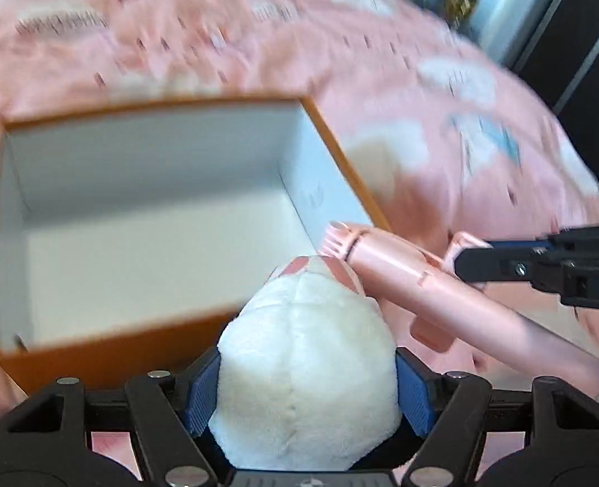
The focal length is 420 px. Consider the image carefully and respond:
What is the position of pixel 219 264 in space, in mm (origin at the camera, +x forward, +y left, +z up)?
(408, 79, -20)

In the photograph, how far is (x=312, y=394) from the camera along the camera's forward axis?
11.6 centimetres

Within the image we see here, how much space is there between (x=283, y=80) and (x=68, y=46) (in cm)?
38.4

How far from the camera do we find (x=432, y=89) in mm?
594

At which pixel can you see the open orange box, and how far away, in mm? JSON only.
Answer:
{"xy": [175, 347], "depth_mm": 255}

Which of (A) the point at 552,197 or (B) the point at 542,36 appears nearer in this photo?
(A) the point at 552,197

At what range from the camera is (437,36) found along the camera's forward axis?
0.950m

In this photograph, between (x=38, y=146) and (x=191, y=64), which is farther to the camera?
(x=191, y=64)

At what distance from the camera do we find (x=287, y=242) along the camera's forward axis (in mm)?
444

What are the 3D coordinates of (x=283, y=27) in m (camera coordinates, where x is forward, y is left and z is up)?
(0.775, 0.035, 0.443)

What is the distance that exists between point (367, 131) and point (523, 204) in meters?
0.213

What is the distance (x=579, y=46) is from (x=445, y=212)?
1.865 m

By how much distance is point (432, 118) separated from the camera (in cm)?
49.1

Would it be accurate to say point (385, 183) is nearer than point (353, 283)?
No

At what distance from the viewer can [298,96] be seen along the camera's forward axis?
1.334 feet

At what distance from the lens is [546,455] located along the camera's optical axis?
0.057 meters

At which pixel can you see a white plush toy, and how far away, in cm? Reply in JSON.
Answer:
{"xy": [305, 376], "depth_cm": 11.9}

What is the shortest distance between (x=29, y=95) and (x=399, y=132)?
1.629 feet

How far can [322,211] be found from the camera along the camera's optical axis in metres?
0.422
